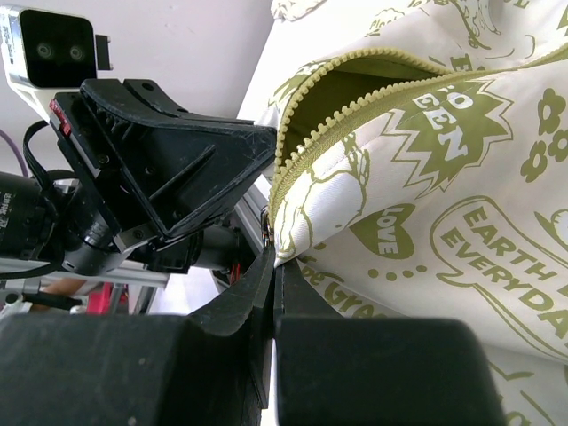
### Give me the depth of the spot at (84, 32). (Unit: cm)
21 cm.

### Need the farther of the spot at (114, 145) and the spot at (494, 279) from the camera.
The spot at (114, 145).

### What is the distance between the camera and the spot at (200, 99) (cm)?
65 cm.

